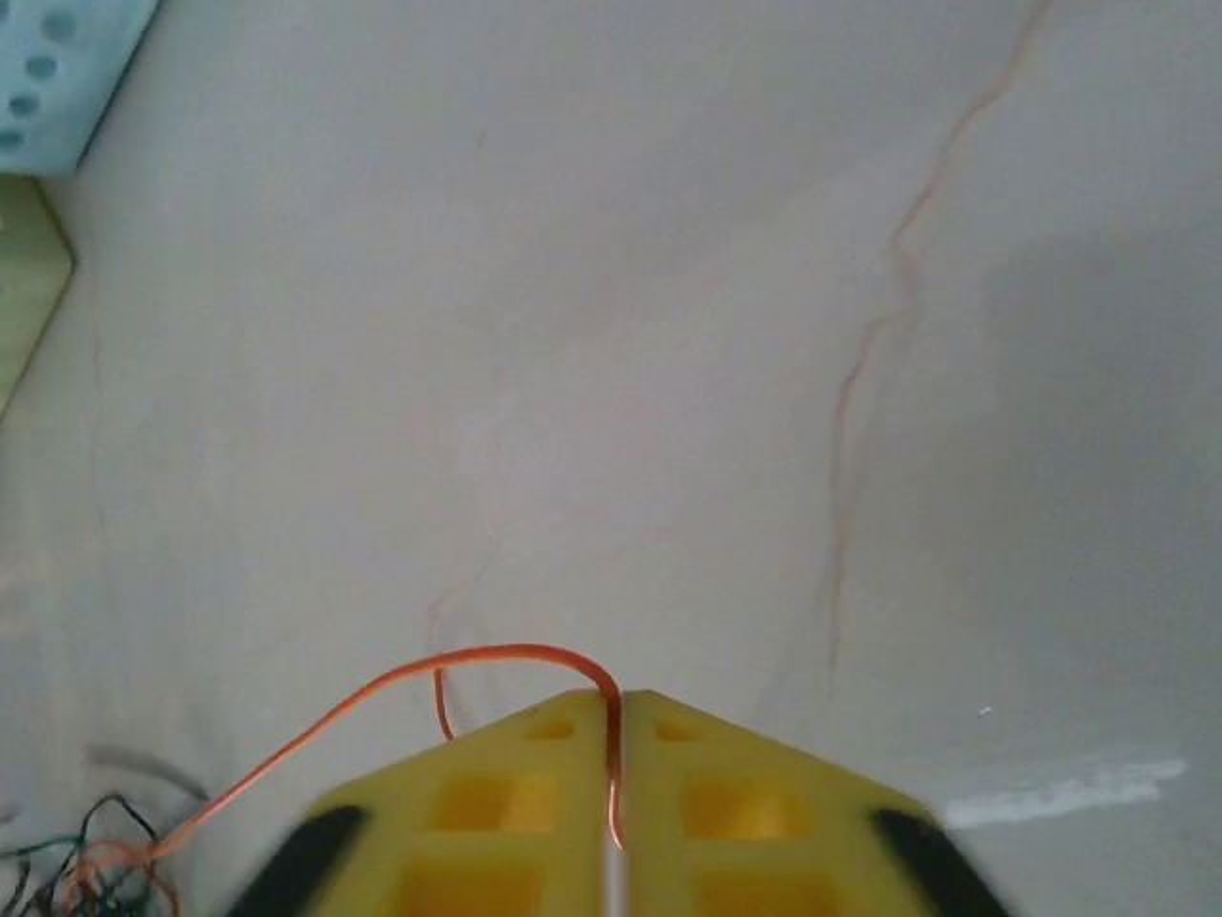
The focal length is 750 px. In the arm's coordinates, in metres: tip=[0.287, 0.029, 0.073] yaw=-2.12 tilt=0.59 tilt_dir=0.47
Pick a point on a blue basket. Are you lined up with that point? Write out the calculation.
Blue basket: pixel (65, 48)
Spot straight below the gripper: (772, 583)
Error right in the picture ~ -0.191 m
Error up in the picture ~ 0.122 m
Picture right, in the arm's axes = (cos(yaw), sin(yaw)) = (cos(-2.12), sin(-2.12)) = (-0.522, -0.853)
Picture up, in the arm's axes = (-sin(yaw), cos(yaw)) = (0.853, -0.522)
Move = error right * picture right + error up * picture up = -0.191 * (-0.522, -0.853) + 0.122 * (0.853, -0.522) = (0.204, 0.099) m
Goal = tip + move = (0.287, 0.029) + (0.204, 0.099) = (0.491, 0.128) m
Length of the move = sqrt(0.204**2 + 0.099**2) = 0.227 m
Lined up (within 0.02 m)? 0.227 >= 0.02, so no
